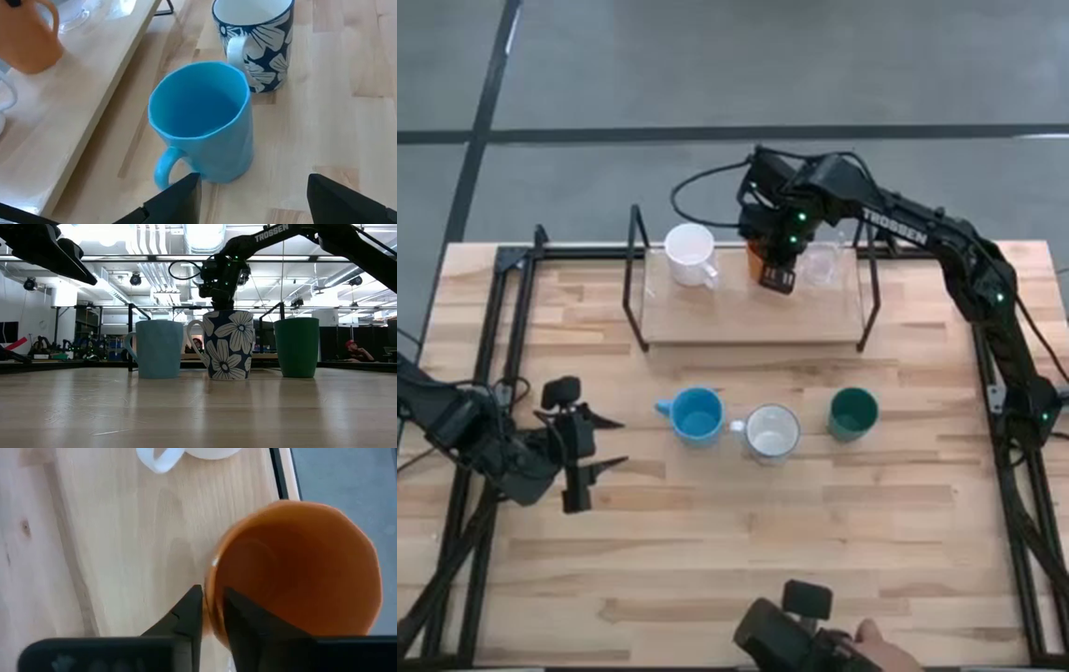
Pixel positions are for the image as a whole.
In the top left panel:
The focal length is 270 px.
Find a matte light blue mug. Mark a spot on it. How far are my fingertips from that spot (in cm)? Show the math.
Where the fingertips would meet: pixel (255, 184), depth ~ 11.0 cm
Matte light blue mug: pixel (204, 123), depth ~ 30.1 cm
Forward = object depth - fingertip depth = 30.1 - 11.0 = 19.1 cm
Right of the fingertips ~ -3.9 cm
Down from the fingertips ~ -3.5 cm
Total distance = sqrt(forward**2 + right**2 + down**2) = sqrt(19.1**2 + (-3.9)**2 + (-3.5)**2) = 19.8 cm
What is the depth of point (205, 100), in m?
0.279
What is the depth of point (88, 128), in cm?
30.7
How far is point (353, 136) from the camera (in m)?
0.285
